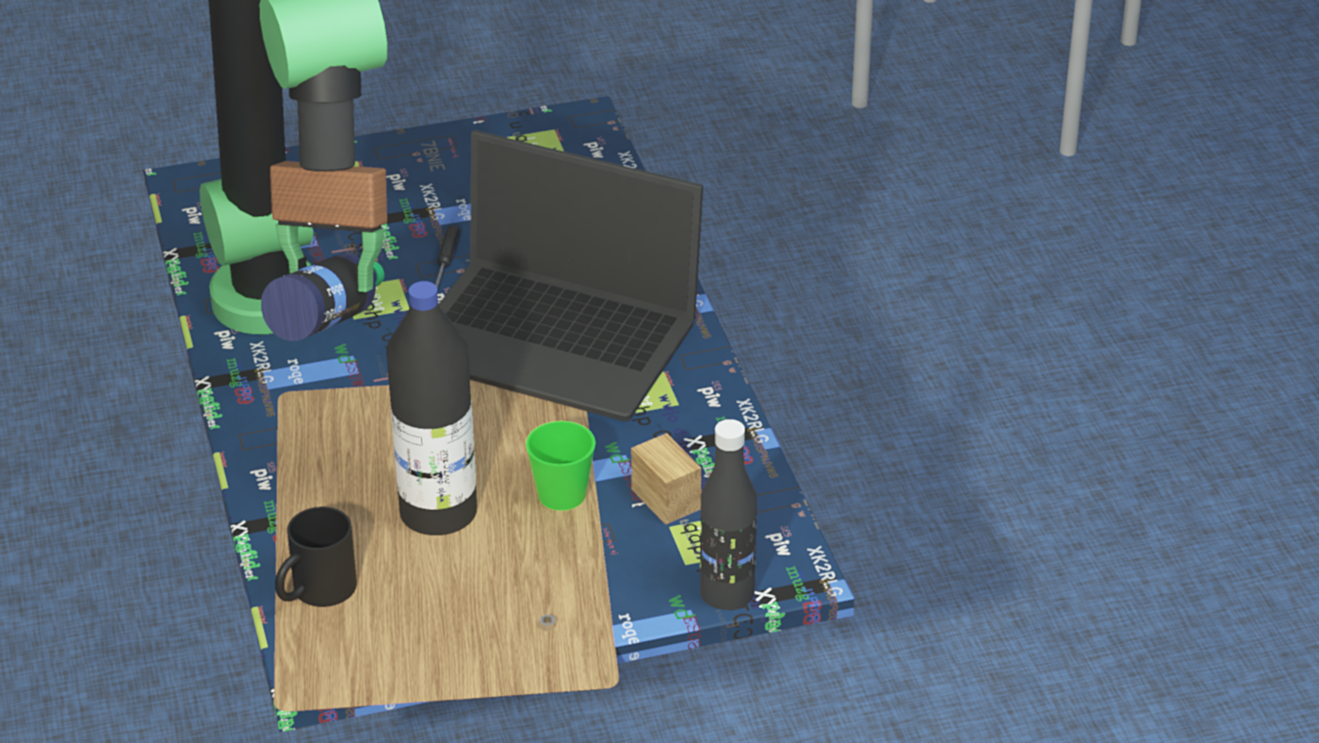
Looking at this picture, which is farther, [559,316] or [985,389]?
[985,389]

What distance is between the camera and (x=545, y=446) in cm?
318.2

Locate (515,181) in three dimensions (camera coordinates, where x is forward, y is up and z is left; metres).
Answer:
(3.427, 0.231, 0.175)

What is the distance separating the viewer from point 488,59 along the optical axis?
507.0 cm

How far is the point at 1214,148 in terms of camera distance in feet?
15.90

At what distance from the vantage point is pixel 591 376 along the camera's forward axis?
334.0cm

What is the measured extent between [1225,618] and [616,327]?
1077 mm

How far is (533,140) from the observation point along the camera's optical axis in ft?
12.29

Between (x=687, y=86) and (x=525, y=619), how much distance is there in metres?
2.12

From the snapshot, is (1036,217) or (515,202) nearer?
(515,202)

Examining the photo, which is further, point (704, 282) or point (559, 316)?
point (704, 282)

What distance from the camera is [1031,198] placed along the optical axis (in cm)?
473.3

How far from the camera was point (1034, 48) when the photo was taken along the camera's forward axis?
509.4 cm

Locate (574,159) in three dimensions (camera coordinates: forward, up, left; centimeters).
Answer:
(337.8, 25.4, 10.2)

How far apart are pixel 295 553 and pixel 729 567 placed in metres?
0.46

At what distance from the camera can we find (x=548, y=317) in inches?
134.96

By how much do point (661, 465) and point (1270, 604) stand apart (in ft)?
3.98

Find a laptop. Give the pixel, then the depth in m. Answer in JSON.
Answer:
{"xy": [575, 275], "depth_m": 3.462}
